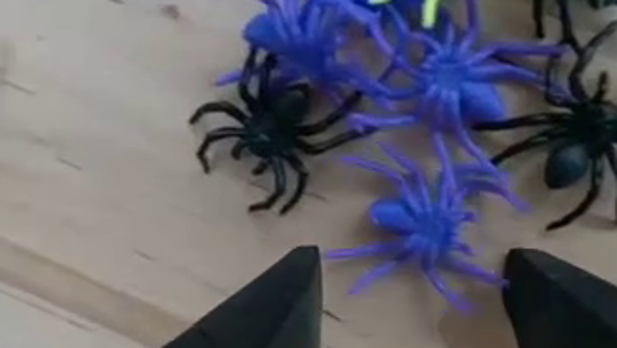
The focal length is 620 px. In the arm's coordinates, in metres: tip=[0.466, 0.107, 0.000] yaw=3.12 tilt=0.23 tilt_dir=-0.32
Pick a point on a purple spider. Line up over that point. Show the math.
Purple spider: pixel (413, 224)
Spot straight below the gripper: (433, 258)
Gap right in the image ~ -0.003 m
Gap up in the image ~ 0.007 m
Image right, in the arm's axes = (cos(yaw), sin(yaw)) = (cos(3.12), sin(3.12)) = (-1.000, 0.022)
Image up, in the arm's axes = (-sin(yaw), cos(yaw)) = (-0.022, -1.000)
Move = gap right * image right + gap up * image up = -0.003 * (-1.000, 0.022) + 0.007 * (-0.022, -1.000) = (0.003, -0.007) m
Target = tip + move = (0.466, 0.107) + (0.003, -0.007) = (0.469, 0.100) m
Length of the move = sqrt(0.003**2 + (-0.007)**2) = 0.008 m
Lined up to begin with (within 0.02 m)? 0.008 < 0.02, so yes
